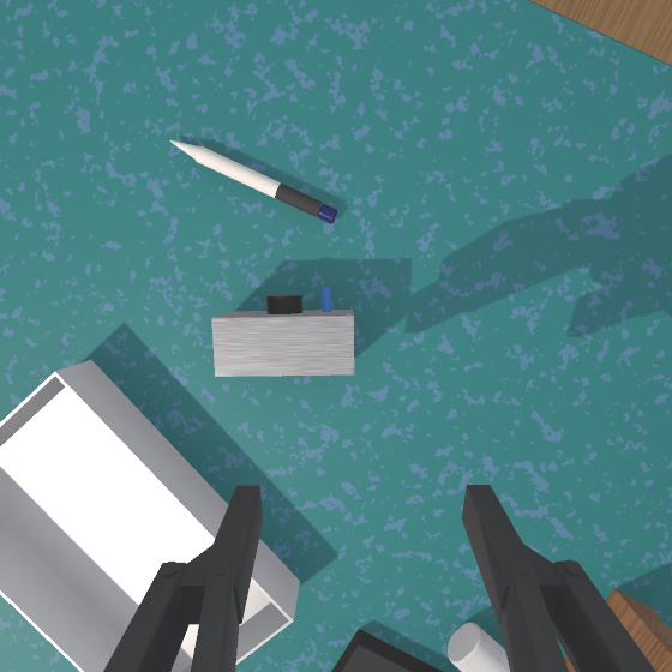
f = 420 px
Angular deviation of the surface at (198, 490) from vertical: 0°
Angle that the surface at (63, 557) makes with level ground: 0°
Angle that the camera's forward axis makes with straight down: 8°
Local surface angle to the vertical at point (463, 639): 0°
